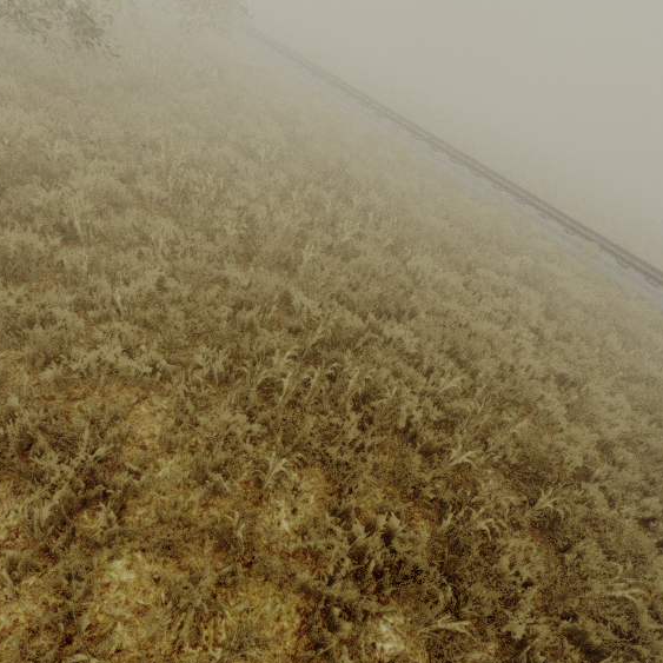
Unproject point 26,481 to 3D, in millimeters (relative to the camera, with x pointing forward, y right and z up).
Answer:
(2967, -2348, -1152)

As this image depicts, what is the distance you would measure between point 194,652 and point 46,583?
3.72 feet

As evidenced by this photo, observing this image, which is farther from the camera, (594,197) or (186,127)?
(594,197)

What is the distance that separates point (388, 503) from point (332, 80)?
2037 cm

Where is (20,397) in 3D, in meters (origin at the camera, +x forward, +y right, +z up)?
(3.48, -2.81, -0.60)

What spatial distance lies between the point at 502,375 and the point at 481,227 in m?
5.58

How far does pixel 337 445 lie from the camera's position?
404 cm

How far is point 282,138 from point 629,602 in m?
11.4

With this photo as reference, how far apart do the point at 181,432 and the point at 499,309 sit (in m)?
6.89

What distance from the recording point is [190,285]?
16.3 ft

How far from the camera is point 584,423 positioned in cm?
590

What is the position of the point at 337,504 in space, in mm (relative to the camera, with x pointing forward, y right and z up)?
(3503, 57, -1606)

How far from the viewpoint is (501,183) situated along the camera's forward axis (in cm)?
1517

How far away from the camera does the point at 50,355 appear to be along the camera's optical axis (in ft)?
12.5

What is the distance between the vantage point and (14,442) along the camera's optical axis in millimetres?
3068

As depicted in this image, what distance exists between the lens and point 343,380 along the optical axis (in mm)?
4637

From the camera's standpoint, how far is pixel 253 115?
1111 cm

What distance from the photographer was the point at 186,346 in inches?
180

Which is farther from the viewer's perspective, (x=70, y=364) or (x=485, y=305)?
(x=485, y=305)

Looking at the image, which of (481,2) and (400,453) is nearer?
(400,453)

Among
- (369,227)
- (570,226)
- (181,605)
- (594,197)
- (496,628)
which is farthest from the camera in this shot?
(594,197)

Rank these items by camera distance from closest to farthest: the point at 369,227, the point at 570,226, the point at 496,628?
the point at 496,628
the point at 369,227
the point at 570,226
